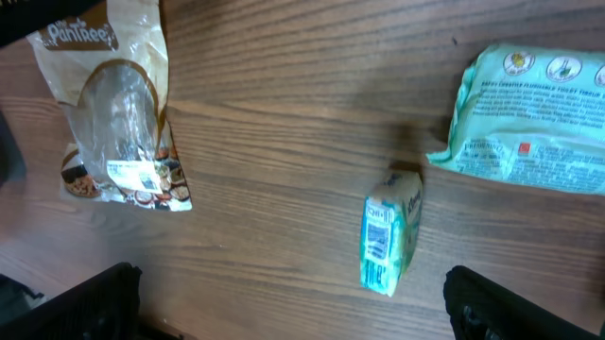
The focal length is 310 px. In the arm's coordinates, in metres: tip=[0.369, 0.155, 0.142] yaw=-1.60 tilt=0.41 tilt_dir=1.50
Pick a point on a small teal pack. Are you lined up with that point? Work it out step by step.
Small teal pack: pixel (393, 201)
Going straight down, the gripper lands at: (383, 141)
Error right in the picture ~ 0.017 m
Error up in the picture ~ -0.021 m
Picture right, in the arm's axes = (cos(yaw), sin(yaw)) = (cos(-1.60), sin(-1.60)) = (-0.029, -1.000)
Picture up, in the arm's axes = (-sin(yaw), cos(yaw)) = (1.000, -0.029)
Move = error right * picture right + error up * picture up = 0.017 * (-0.029, -1.000) + (-0.021) * (1.000, -0.029) = (-0.021, -0.016) m
Goal = tip + move = (0.369, 0.155) + (-0.021, -0.016) = (0.348, 0.139) m
Distance to move = sqrt((-0.021)**2 + (-0.016)**2) = 0.026 m
Lined up (within 0.02 m)? 0.026 >= 0.02, so no
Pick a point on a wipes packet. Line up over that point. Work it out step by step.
Wipes packet: pixel (526, 141)
Going straight down, the gripper lands at: (383, 141)
Error right in the picture ~ 0.077 m
Error up in the picture ~ 0.019 m
Picture right, in the arm's axes = (cos(yaw), sin(yaw)) = (cos(-1.60), sin(-1.60)) = (-0.029, -1.000)
Picture up, in the arm's axes = (-sin(yaw), cos(yaw)) = (1.000, -0.029)
Move = error right * picture right + error up * picture up = 0.077 * (-0.029, -1.000) + 0.019 * (1.000, -0.029) = (0.017, -0.078) m
Goal = tip + move = (0.369, 0.155) + (0.017, -0.078) = (0.386, 0.077) m
Distance to move = sqrt(0.017**2 + (-0.078)**2) = 0.080 m
Lined up before the move (within 0.02 m)? 0.080 >= 0.02, so no
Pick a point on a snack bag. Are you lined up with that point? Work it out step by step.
Snack bag: pixel (99, 50)
Going straight down, the gripper lands at: (383, 141)
Error right in the picture ~ -0.254 m
Error up in the picture ~ 0.058 m
Picture right, in the arm's axes = (cos(yaw), sin(yaw)) = (cos(-1.60), sin(-1.60)) = (-0.029, -1.000)
Picture up, in the arm's axes = (-sin(yaw), cos(yaw)) = (1.000, -0.029)
Move = error right * picture right + error up * picture up = -0.254 * (-0.029, -1.000) + 0.058 * (1.000, -0.029) = (0.065, 0.252) m
Goal = tip + move = (0.369, 0.155) + (0.065, 0.252) = (0.434, 0.407) m
Distance to move = sqrt(0.065**2 + 0.252**2) = 0.260 m
Lined up (within 0.02 m)? 0.260 >= 0.02, so no
